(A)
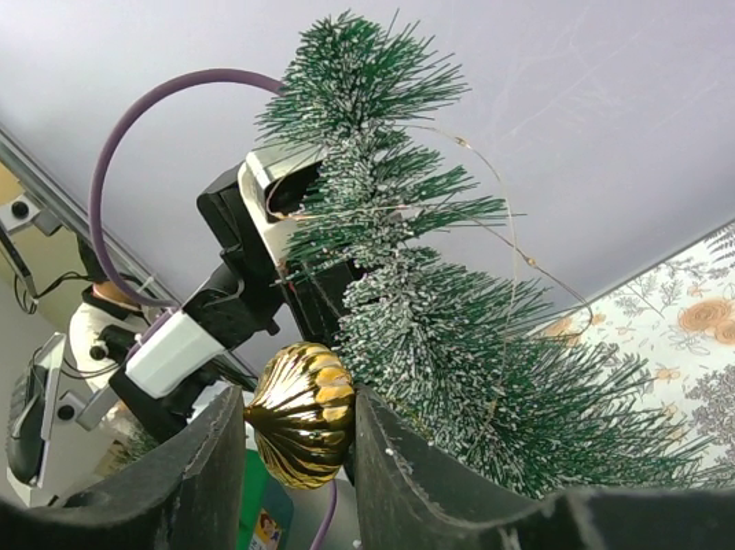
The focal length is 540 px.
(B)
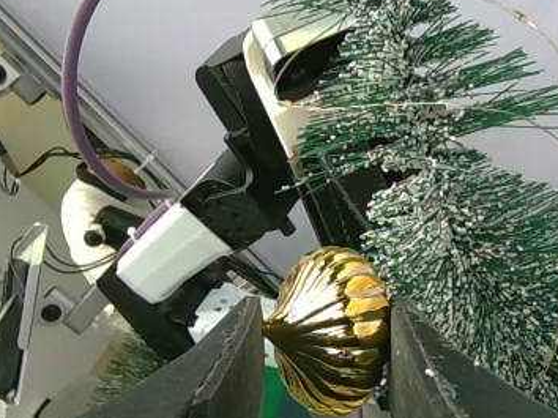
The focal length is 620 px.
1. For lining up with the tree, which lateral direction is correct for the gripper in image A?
right
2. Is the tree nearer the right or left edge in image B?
right
